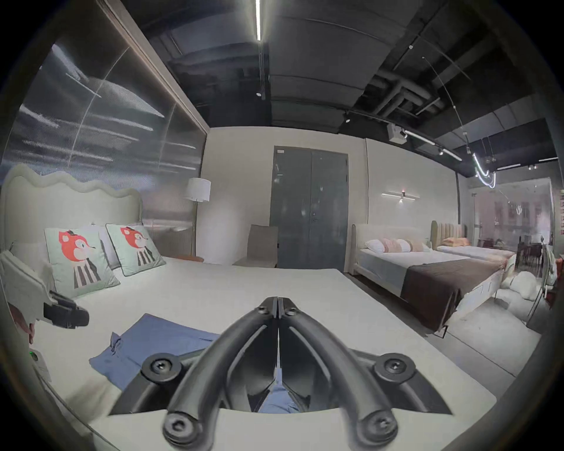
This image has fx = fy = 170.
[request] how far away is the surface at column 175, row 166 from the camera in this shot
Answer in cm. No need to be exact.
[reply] Roughly 202 cm from the viewpoint.
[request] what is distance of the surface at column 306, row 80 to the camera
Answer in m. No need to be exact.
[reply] It's 1.64 m away.
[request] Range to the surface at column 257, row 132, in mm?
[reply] Somewhere near 2870 mm.
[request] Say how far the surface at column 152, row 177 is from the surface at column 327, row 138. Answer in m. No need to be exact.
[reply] It's about 3.05 m.
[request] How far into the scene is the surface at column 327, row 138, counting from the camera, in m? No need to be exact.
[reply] It's roughly 2.94 m from the lens.
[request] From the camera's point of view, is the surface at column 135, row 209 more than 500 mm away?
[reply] Yes
